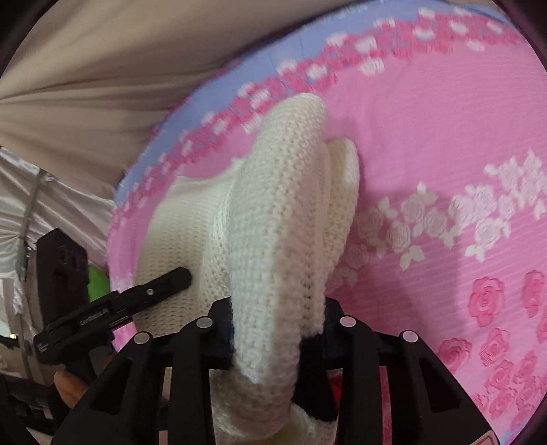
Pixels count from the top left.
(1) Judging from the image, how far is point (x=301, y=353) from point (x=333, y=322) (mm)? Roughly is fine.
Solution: I'd say 21 mm.
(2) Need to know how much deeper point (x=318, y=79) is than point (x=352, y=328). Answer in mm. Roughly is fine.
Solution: It's 169 mm farther away.
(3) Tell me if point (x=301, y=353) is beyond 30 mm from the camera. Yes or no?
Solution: Yes
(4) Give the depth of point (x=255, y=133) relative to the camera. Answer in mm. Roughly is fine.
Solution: Roughly 286 mm from the viewpoint.
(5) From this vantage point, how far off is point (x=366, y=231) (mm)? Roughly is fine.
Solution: Close to 167 mm.
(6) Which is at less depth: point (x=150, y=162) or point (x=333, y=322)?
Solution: Point (x=333, y=322) is closest.
